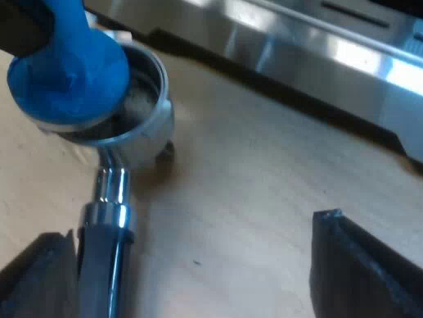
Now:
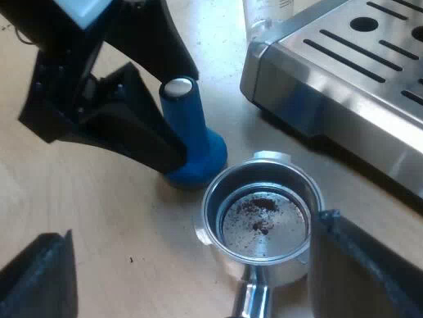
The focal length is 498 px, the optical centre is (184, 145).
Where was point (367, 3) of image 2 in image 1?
out of view
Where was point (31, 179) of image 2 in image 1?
out of view
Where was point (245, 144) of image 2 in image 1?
hidden
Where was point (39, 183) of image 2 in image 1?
out of view
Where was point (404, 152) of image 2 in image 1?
[234, 29]
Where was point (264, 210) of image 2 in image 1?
hidden
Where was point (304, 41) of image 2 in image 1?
out of view
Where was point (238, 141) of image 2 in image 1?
hidden
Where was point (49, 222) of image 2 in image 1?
out of view
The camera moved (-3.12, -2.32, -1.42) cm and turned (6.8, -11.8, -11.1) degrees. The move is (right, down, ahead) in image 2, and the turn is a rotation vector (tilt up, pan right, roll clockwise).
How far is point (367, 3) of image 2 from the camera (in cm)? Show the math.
Match in image 1: out of view, so can't triangulate
Depth ~ 36.6 cm
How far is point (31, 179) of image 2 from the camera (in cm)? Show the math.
Match in image 1: out of view, so can't triangulate
Depth ~ 37.2 cm
